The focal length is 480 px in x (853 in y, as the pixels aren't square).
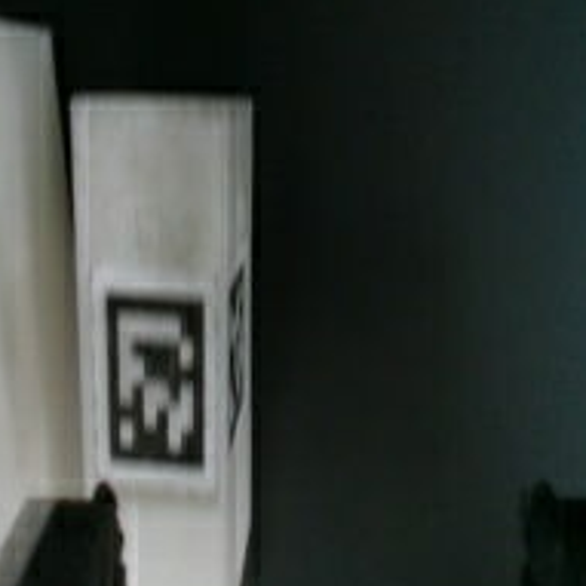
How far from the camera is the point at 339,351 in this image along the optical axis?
0.12 meters

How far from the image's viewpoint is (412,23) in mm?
113

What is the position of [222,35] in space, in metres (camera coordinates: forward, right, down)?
(0.116, -0.017, -0.035)

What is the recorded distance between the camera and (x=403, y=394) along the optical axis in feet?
0.41

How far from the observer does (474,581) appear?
0.13 m

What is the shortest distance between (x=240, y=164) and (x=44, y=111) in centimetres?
4.9

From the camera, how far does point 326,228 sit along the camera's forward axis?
0.12m

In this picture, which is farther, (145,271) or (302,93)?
(302,93)

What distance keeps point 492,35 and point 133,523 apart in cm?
10.1

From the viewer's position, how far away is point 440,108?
0.12 meters

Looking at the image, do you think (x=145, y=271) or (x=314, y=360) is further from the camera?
(x=314, y=360)

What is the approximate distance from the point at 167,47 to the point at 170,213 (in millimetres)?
38

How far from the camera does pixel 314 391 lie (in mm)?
125

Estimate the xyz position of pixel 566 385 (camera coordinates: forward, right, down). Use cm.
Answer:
(12.1, 6.8, 1.3)

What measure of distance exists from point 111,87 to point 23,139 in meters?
0.02

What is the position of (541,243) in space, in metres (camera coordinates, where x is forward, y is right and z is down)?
(0.117, 0.060, -0.007)

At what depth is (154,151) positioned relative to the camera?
89 mm

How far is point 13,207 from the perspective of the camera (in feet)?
0.34

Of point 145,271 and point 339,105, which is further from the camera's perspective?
point 339,105

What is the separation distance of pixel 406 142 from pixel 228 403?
55 mm

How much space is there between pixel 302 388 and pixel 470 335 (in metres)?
0.04
